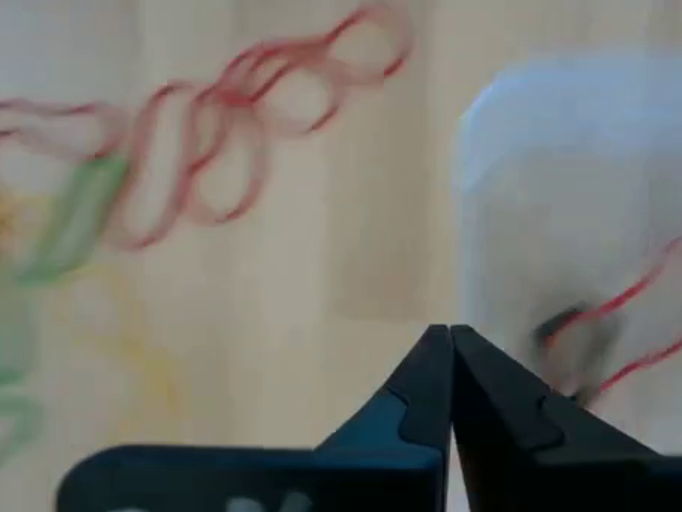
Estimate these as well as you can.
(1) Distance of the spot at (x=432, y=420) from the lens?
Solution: 0.063 m.
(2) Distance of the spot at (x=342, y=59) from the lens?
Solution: 0.223 m.
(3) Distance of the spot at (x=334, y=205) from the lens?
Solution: 0.229 m.
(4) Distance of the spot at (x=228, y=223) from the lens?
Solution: 0.241 m.
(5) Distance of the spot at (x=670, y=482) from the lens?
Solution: 0.032 m.
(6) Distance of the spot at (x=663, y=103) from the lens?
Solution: 0.194 m.
